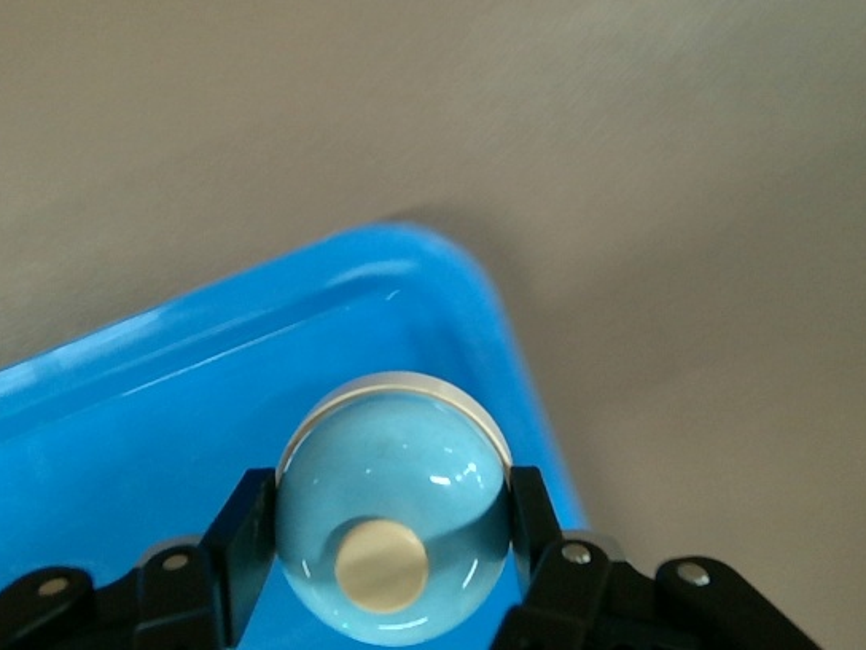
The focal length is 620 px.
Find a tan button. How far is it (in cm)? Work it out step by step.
Position in the image: (381, 558)
Endpoints: (338, 552), (425, 581)
Apparent span = √((425 − 338)² + (581 − 552)²) = 92 px
Physical span ≈ 1.9 cm
Depth = focal length × physical span ÷ apparent span = 620 × 1.9 ÷ 92 = 12.8 cm
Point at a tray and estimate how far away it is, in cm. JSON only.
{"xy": [101, 450], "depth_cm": 21.6}
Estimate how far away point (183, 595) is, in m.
0.102
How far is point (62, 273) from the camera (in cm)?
21.1
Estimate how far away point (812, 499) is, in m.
0.238
